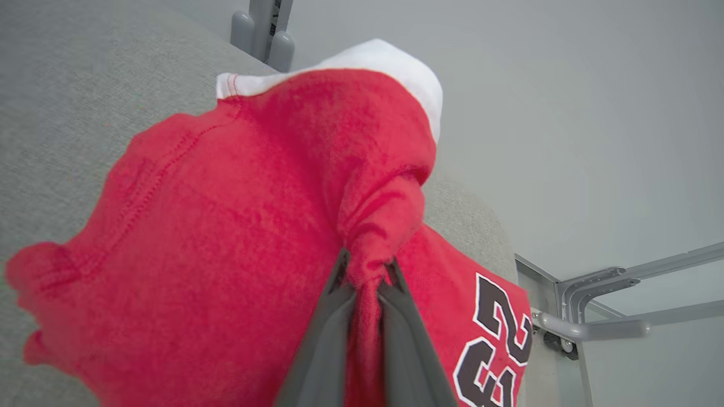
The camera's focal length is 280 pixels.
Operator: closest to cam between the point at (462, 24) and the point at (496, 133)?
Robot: the point at (462, 24)
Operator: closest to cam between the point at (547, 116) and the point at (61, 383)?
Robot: the point at (61, 383)
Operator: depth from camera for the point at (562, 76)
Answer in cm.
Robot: 40.7cm
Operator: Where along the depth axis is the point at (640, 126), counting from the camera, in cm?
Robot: 42.1cm
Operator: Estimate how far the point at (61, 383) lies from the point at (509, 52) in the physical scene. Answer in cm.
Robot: 56.9cm
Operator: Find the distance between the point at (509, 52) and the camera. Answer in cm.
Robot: 40.7cm
